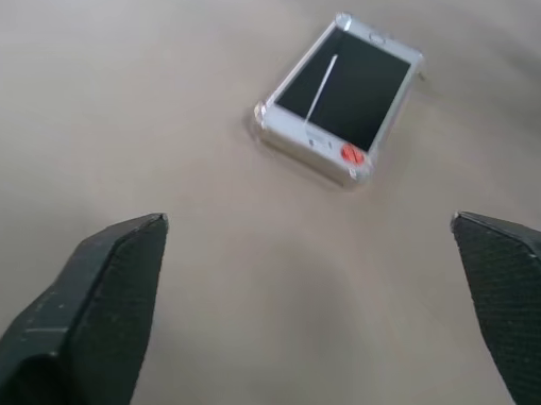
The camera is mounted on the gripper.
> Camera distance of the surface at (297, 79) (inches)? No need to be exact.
8
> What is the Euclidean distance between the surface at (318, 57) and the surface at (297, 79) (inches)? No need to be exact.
1
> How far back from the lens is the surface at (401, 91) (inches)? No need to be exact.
9
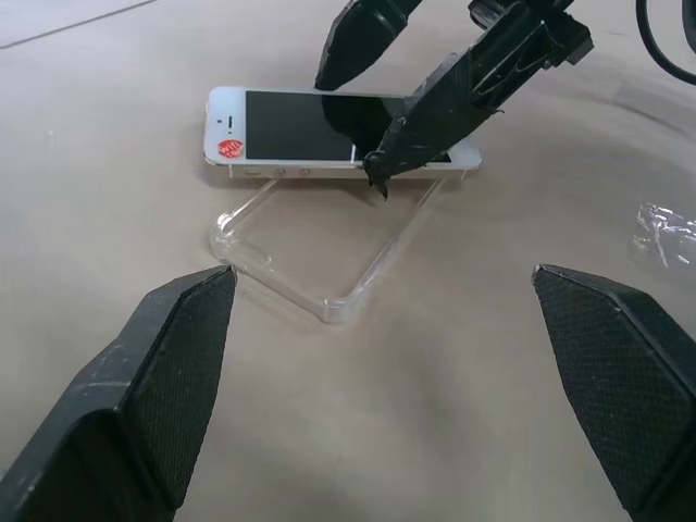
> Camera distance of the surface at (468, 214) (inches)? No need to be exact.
7
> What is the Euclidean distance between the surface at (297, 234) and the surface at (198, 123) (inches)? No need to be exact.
3
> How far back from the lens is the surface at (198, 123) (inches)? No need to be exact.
8
